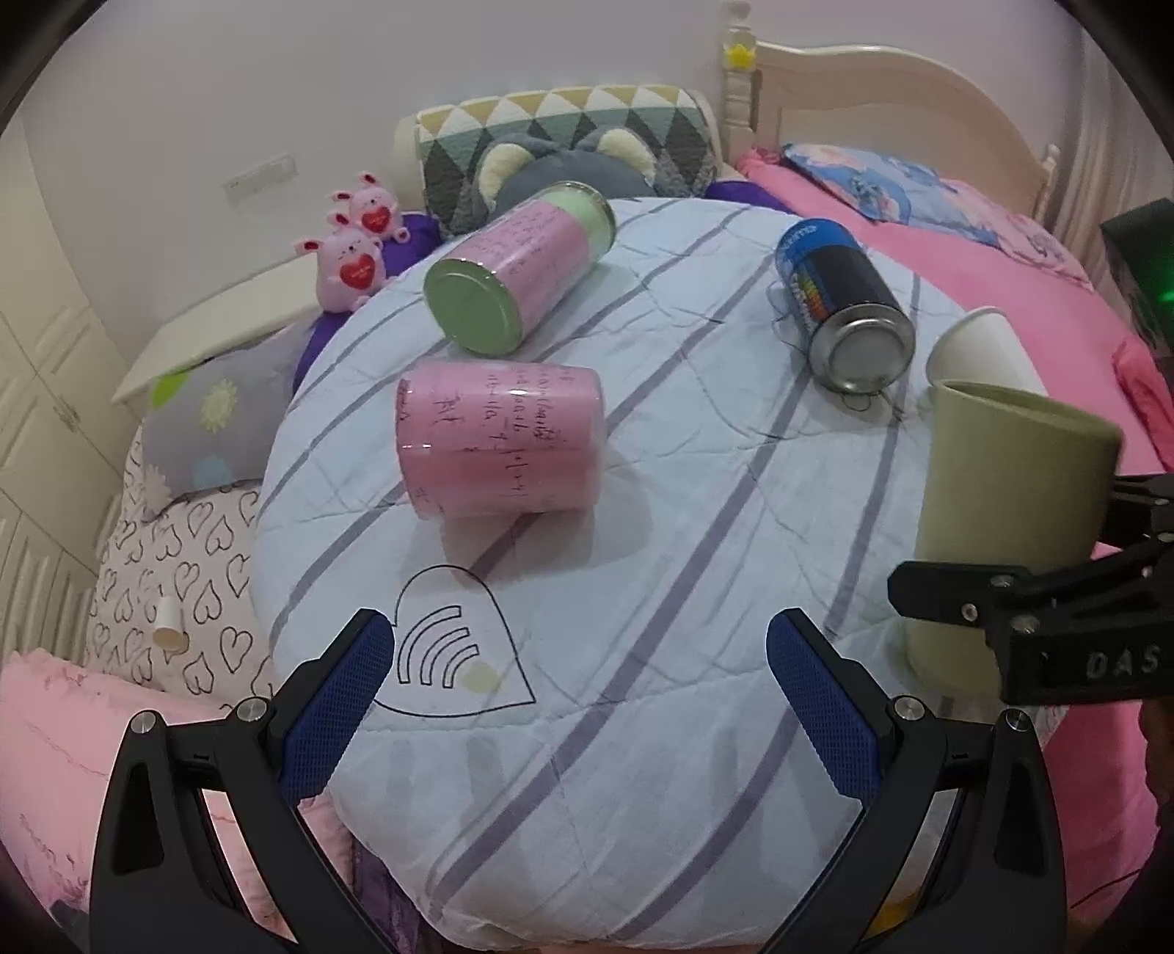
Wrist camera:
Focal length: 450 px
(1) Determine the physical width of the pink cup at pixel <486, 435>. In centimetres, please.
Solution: around 7.1 cm
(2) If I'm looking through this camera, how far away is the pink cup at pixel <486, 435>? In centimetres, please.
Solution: around 14.7 cm
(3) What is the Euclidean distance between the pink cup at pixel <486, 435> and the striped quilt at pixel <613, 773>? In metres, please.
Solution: around 0.120 m
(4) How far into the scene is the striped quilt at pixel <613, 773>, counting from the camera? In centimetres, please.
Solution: around 12.5 cm
